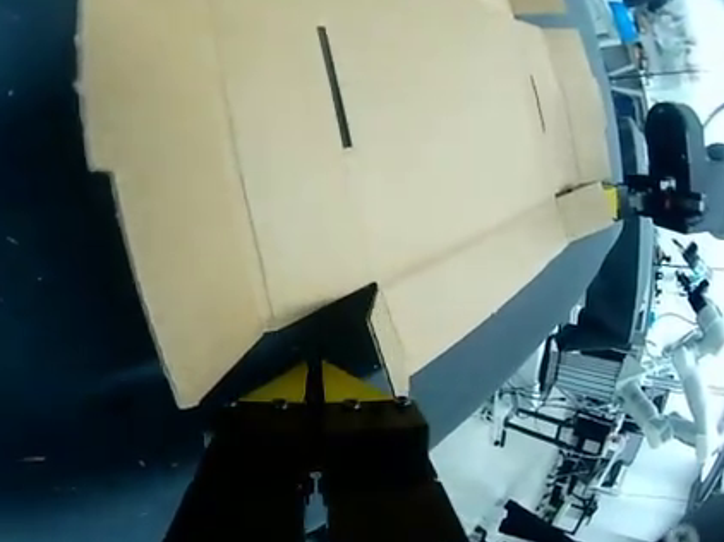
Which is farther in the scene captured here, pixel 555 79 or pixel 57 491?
pixel 555 79

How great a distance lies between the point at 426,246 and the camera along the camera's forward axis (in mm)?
140

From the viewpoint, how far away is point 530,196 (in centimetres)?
20.4

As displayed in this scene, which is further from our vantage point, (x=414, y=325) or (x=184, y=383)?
(x=414, y=325)

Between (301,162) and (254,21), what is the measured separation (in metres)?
0.045

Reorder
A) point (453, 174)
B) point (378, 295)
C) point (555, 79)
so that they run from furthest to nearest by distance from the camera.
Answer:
1. point (555, 79)
2. point (453, 174)
3. point (378, 295)

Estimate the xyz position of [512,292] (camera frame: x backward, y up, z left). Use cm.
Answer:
(-19.8, -1.4, -8.8)

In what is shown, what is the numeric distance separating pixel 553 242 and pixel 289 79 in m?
0.219

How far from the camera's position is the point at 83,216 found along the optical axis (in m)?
0.064

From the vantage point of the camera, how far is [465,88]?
0.155 metres

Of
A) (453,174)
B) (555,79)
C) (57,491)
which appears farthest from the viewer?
(555,79)

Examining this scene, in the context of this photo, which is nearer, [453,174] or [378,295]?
[378,295]

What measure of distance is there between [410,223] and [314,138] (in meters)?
0.050

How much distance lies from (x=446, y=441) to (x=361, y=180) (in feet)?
5.888

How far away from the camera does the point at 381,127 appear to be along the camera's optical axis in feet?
0.394

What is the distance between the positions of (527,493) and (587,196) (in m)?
4.071

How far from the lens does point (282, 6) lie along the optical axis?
0.287ft

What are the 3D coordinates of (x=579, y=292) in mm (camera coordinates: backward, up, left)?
(-324, -26, -224)

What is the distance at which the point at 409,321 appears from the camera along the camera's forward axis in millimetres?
138

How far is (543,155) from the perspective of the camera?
0.220m

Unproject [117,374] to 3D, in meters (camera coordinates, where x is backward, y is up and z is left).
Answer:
(-0.073, -0.028, 0.060)

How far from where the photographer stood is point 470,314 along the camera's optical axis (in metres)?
0.169

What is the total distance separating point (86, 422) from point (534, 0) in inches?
13.52
